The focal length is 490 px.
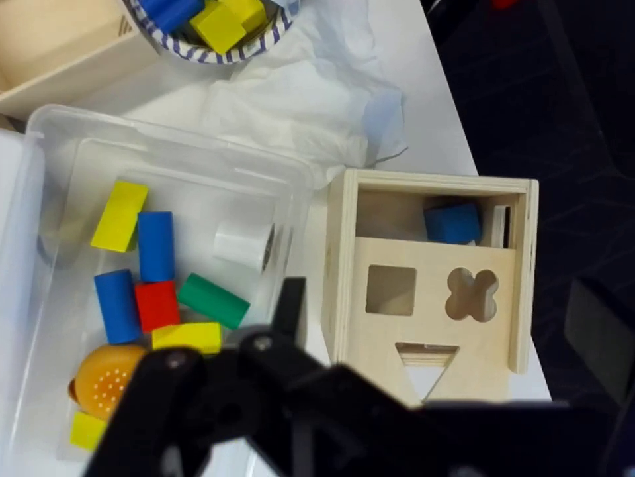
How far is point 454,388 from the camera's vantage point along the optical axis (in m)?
0.344

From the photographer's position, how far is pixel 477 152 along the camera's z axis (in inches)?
48.23

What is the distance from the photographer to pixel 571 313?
0.510 feet

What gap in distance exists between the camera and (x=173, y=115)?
45.3 cm

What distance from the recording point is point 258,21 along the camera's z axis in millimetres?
436

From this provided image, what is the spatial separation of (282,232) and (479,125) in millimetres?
927

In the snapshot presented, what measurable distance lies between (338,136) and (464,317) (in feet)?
0.636

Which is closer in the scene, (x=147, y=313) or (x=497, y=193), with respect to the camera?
(x=497, y=193)

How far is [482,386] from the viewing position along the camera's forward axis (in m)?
0.345

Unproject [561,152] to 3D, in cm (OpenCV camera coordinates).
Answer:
(63.9, -22.6, 123.7)

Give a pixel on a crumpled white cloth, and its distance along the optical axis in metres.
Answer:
[309, 99], 0.417 metres

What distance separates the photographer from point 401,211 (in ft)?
1.492

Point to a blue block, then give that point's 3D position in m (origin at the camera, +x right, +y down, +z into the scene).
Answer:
(452,223), at (0.114, -0.013, 0.402)

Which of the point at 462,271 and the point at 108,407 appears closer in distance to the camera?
the point at 462,271

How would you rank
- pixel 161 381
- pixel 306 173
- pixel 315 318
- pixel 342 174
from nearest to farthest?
pixel 161 381 < pixel 342 174 < pixel 306 173 < pixel 315 318

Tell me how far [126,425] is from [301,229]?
1.221 ft

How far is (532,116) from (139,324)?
1.137 m

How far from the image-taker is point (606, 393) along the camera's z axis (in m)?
1.279

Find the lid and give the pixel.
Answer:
(430, 325)

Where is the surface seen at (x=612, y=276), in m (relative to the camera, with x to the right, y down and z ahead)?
(0.798, 0.103, 1.270)
